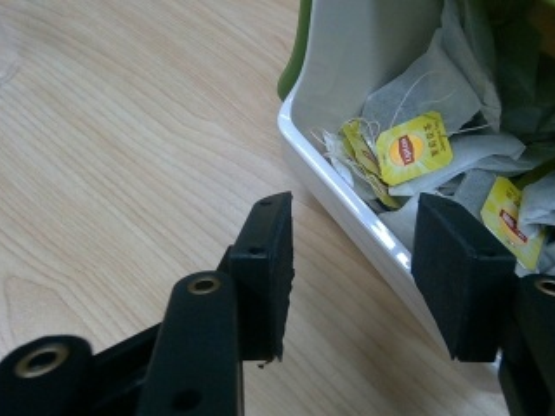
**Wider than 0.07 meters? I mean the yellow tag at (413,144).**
no

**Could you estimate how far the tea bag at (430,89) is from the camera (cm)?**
around 16.4 centimeters

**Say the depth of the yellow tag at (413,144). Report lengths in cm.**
around 16.1 centimeters

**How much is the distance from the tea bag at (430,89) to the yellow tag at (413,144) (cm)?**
around 2.7 centimeters

